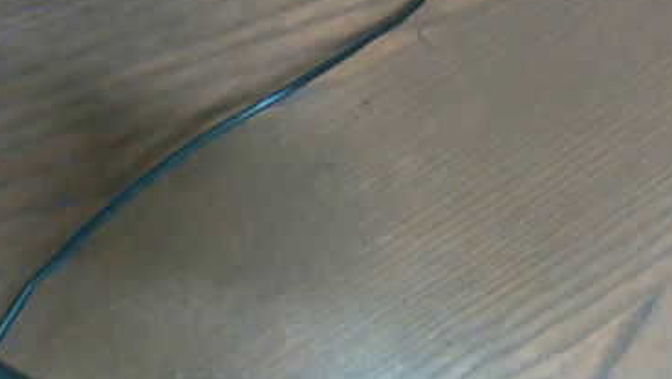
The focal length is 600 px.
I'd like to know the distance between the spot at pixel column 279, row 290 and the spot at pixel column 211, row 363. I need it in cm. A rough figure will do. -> Around 4 centimeters, point to point.
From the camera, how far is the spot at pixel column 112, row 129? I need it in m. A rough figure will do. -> Looks like 0.29 meters.
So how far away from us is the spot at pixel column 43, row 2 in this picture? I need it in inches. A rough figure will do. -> It's roughly 12 inches from the lens.
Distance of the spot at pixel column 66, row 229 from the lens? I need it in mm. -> I'd estimate 273 millimeters.
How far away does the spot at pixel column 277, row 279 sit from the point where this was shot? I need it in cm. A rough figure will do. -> Looks like 27 centimeters.
